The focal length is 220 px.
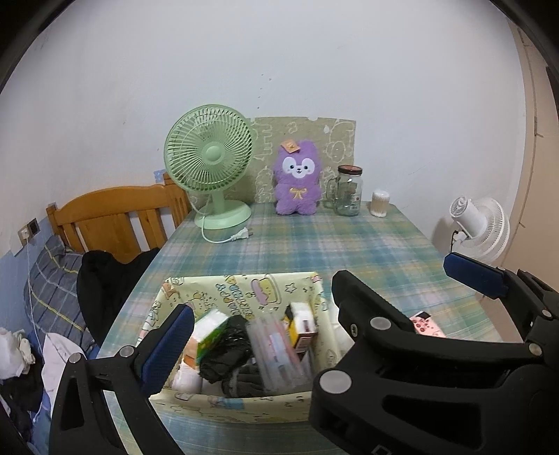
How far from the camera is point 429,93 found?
1.573 ft

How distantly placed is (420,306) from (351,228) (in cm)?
29.0

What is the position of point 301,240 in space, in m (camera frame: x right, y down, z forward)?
(0.047, -0.010, 0.504)

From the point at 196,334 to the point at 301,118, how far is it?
2.032 feet

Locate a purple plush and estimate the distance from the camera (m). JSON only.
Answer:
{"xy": [297, 182], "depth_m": 0.577}

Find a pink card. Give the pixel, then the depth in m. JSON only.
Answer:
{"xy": [426, 324], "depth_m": 0.267}

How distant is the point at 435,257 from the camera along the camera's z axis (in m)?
0.42

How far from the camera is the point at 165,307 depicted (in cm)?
22.4

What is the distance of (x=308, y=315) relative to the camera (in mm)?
223

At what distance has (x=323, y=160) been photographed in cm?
64.1

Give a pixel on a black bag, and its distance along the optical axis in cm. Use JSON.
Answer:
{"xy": [227, 354], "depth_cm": 21.1}

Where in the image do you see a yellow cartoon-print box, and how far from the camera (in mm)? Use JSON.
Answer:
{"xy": [241, 298], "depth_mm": 263}

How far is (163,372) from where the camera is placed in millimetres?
70

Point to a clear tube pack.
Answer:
(276, 347)

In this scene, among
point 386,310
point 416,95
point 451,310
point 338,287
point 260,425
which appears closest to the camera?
point 386,310

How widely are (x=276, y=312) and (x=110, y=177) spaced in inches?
32.58

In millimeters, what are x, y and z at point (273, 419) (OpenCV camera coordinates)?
(-8, 171, 159)

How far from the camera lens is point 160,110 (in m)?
0.52

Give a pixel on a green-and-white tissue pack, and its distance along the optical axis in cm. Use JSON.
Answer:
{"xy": [210, 333], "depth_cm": 20.2}

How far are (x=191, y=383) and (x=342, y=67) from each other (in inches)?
31.59

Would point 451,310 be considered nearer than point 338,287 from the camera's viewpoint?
No

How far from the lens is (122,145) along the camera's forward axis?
1.837ft
